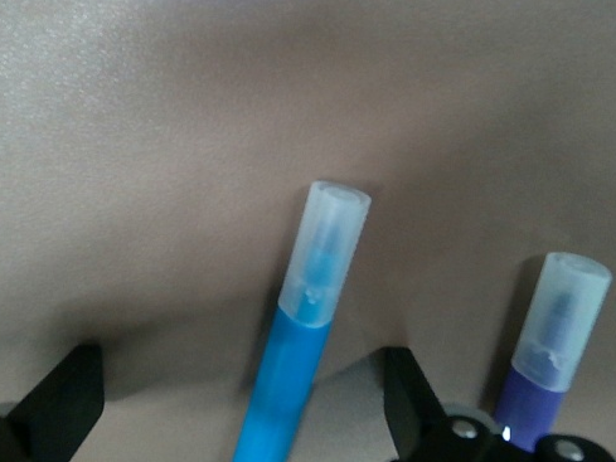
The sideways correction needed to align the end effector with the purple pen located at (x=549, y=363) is 3.3 inches right.
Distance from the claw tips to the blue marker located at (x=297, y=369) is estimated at 1.4 inches.
